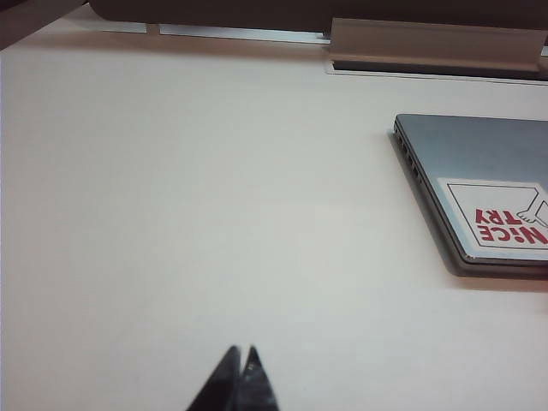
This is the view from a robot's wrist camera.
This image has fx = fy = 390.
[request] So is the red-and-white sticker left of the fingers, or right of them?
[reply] Right.
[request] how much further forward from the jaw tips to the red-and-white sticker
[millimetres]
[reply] 206 mm.
